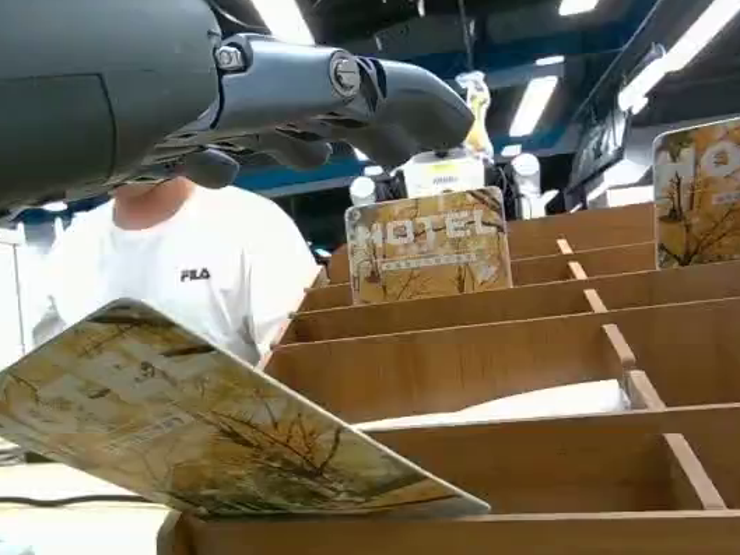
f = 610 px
| distance camera to point <564, 438> | 0.129 meters |
| camera depth of point <718, 337> | 0.171 meters |
| distance camera to point <563, 401> | 0.150 meters |
| point <539, 352> camera range | 0.175 meters |
| point <535, 362>-point <367, 220> closer to camera | Point <535, 362> |
